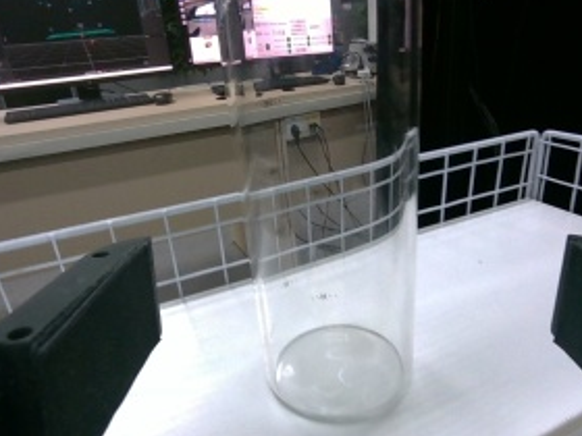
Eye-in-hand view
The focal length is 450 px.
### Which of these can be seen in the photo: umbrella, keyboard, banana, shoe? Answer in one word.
Keyboard

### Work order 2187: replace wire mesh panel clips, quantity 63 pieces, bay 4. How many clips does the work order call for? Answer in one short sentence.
The work order calls for 63 clips.

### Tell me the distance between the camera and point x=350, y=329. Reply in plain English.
14.6 cm from the camera.

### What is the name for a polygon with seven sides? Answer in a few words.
A heptagon

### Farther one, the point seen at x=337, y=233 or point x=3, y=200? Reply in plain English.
Point x=3, y=200 is further away.

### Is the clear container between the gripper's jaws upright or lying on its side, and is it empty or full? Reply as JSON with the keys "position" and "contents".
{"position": "upright", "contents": "empty"}

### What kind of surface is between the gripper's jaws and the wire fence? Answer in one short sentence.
It is a flat white surface, like a tabletop.

